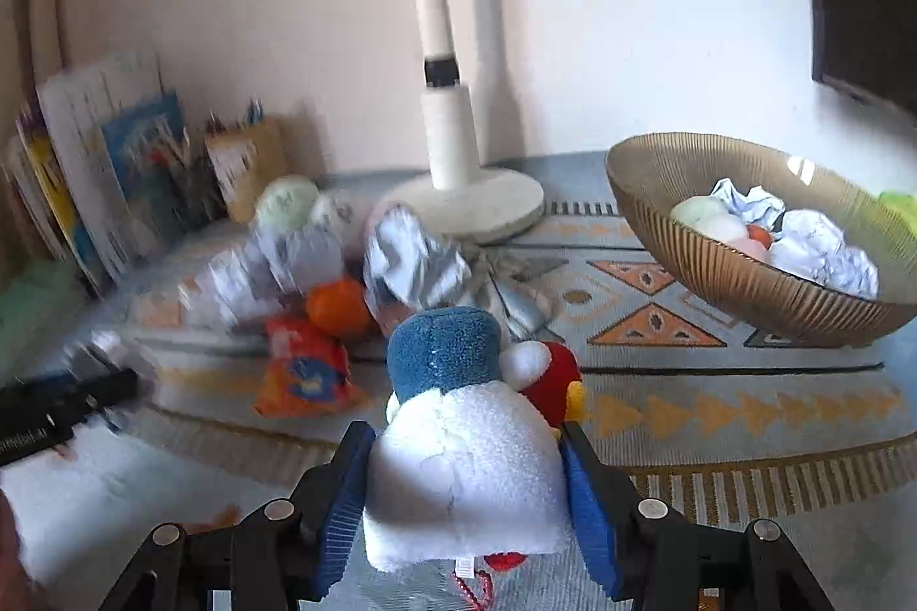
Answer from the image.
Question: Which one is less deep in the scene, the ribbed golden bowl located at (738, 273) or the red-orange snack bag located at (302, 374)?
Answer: the ribbed golden bowl

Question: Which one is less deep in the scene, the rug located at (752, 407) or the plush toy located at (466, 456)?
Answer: the plush toy

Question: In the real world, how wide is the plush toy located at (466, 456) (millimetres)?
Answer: 48 millimetres

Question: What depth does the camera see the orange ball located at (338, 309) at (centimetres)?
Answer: 21.2 centimetres

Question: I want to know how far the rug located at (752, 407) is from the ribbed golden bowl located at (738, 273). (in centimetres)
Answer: 6.7 centimetres

